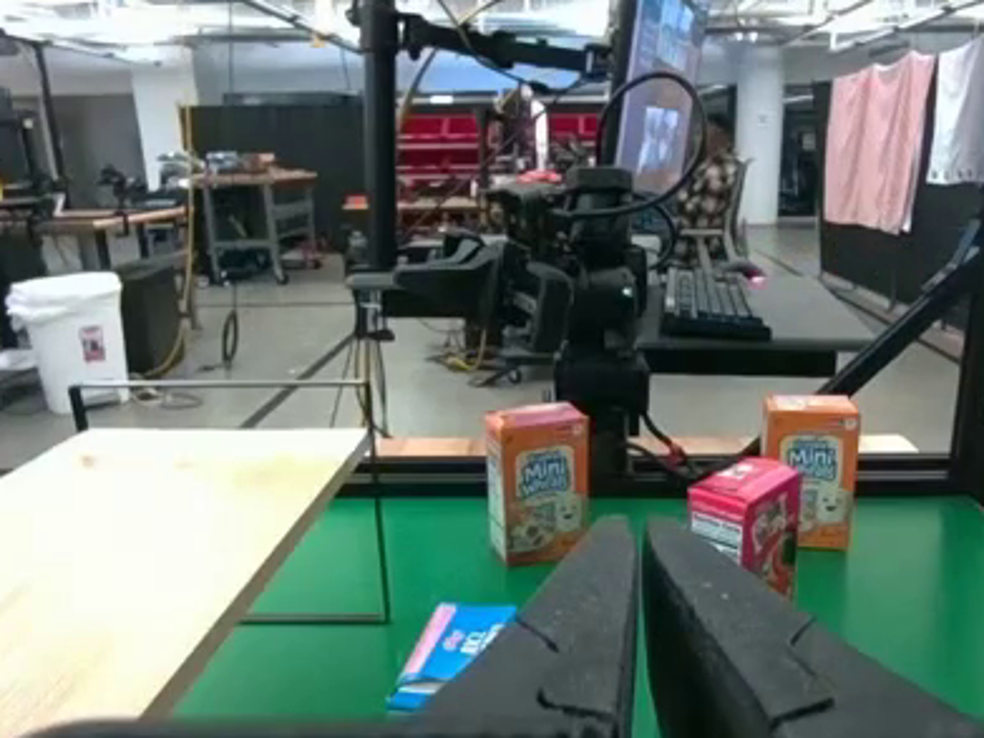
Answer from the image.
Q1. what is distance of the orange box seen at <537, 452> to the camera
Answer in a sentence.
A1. The orange box seen at <537, 452> sits 63.8 cm from the camera.

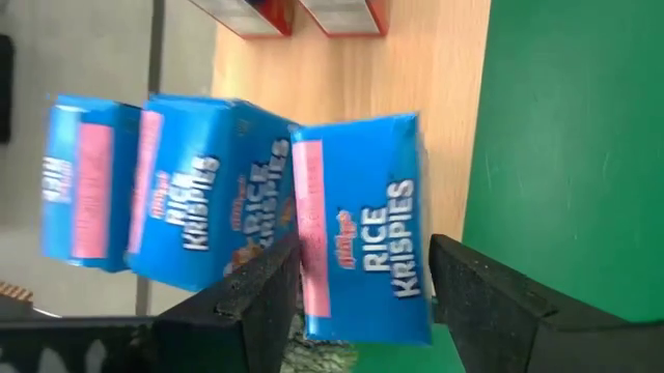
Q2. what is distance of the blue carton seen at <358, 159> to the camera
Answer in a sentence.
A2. The blue carton seen at <358, 159> sits 9.7 cm from the camera.

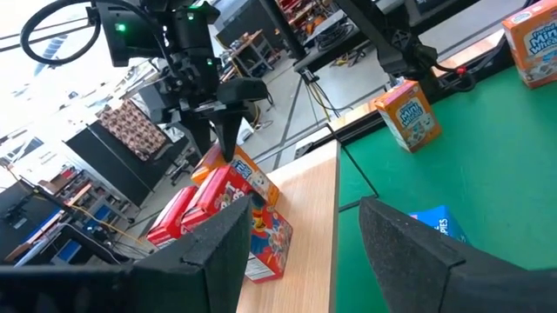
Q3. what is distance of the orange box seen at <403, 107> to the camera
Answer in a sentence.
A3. The orange box seen at <403, 107> sits 50.6 cm from the camera.

